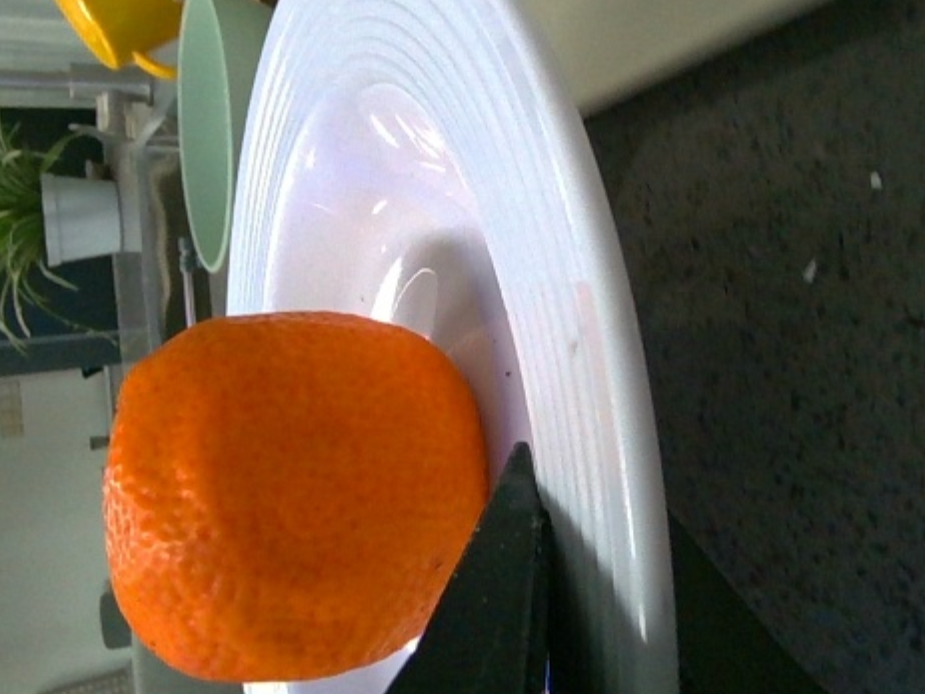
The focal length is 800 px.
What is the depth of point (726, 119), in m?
0.164
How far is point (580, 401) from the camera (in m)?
0.076
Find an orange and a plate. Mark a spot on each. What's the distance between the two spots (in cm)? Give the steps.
Orange: at (298, 465), depth ≈ 12.7 cm
Plate: at (422, 191), depth ≈ 17.0 cm
Gap in the image plane ≈ 5.2 cm
Depth gap = 17.0 - 12.7 = 4.3 cm
Distance = √(gap in the image plane² + depth gap²) = √(5.2² + 4.3²) = 6.7 cm
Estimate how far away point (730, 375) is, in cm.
16.7
